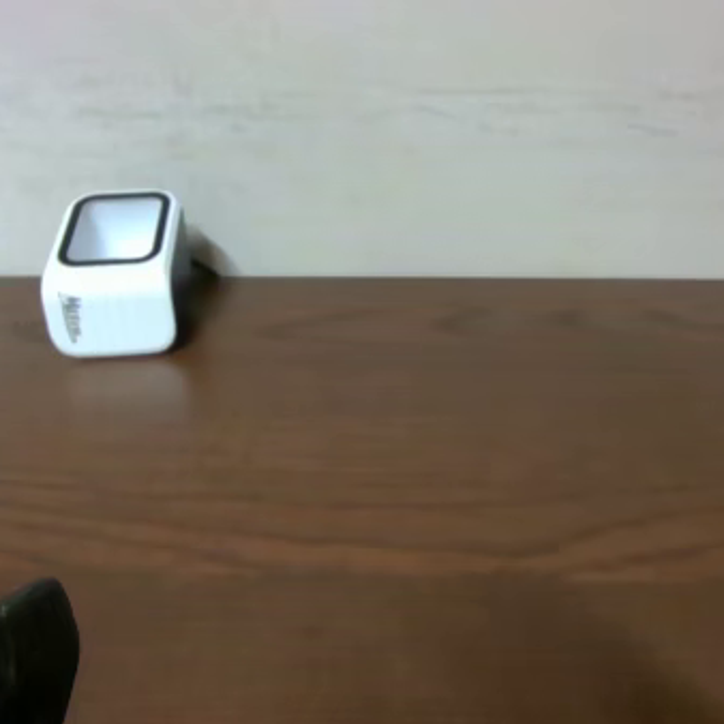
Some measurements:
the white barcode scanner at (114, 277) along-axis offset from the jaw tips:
38.2 centimetres.
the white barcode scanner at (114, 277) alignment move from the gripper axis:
20.6 centimetres to the left, 5.8 centimetres down.
